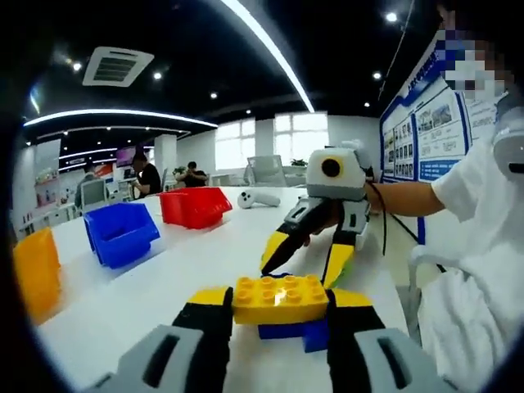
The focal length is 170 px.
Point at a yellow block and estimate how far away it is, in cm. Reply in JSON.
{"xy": [280, 299], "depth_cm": 10.2}
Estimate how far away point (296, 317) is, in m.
0.098
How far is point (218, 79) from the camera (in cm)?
255.6
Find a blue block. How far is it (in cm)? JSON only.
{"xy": [292, 332], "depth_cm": 10.2}
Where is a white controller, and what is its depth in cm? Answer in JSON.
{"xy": [259, 198], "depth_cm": 53.5}
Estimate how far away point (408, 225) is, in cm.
222.6
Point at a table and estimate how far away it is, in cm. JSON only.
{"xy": [205, 262], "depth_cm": 21.7}
